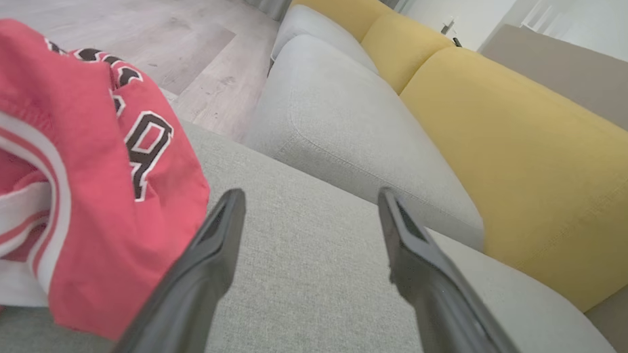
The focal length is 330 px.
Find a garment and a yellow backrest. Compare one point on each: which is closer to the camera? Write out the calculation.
Garment: pixel (43, 190), depth ≈ 13.9 cm
Yellow backrest: pixel (584, 200), depth ≈ 66.1 cm
Comparison: 13.9 < 66.1
Answer: garment
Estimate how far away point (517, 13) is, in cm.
163.0
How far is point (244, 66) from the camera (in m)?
1.747
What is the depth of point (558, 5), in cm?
160.0
